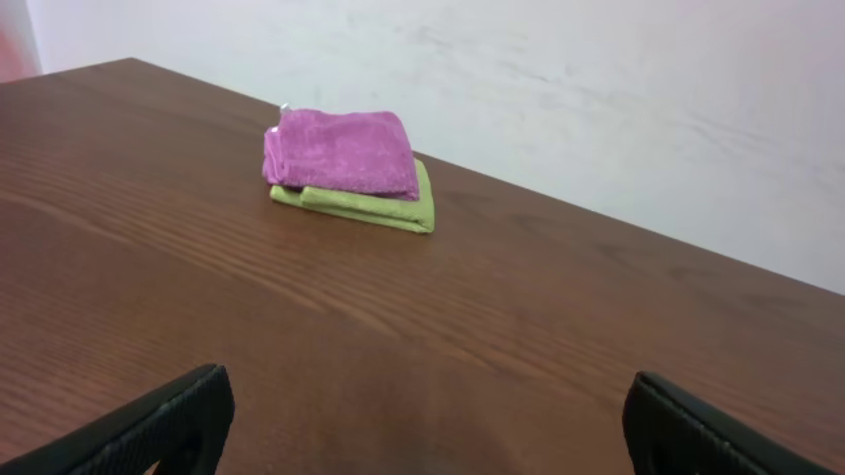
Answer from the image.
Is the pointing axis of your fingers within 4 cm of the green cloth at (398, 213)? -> nope
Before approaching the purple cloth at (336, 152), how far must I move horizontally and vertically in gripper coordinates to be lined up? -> 9.5 cm left; 4.5 cm down
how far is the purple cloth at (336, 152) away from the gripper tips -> roughly 38.6 cm
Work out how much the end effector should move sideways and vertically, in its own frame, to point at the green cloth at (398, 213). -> 2.9 cm left; 9.8 cm down
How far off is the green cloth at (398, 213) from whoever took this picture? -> roughly 43.7 cm
